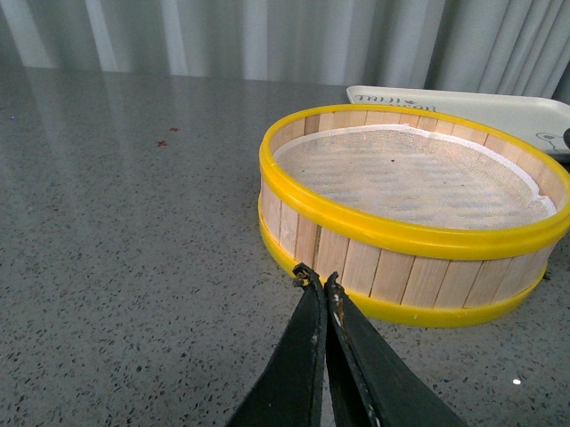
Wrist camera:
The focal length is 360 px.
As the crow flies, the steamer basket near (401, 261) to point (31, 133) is 45cm.
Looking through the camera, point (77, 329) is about 19cm away.
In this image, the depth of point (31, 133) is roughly 42cm.
